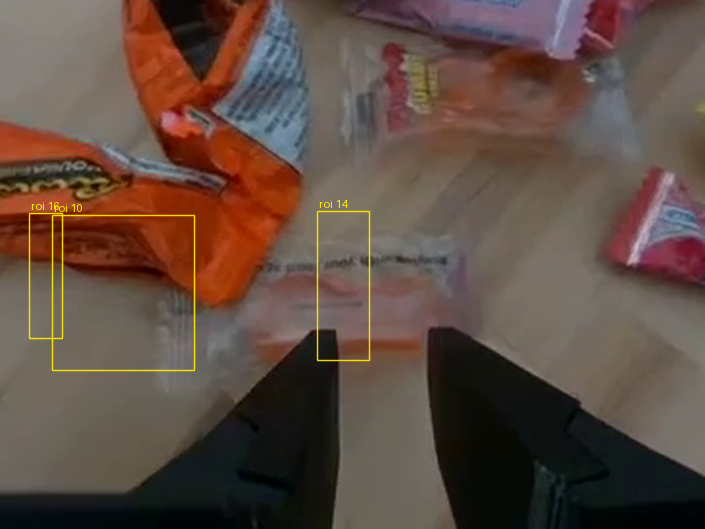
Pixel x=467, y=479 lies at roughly 9 centimetres from the camera.
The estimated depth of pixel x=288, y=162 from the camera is 15 centimetres.
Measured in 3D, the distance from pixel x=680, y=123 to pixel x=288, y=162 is 10 centimetres.
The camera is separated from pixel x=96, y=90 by 16 centimetres.
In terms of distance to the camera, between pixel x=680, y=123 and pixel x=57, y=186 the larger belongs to pixel x=680, y=123.
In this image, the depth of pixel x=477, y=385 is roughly 8 centimetres.
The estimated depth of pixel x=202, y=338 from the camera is 15 centimetres.
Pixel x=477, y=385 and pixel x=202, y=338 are 8 centimetres apart.
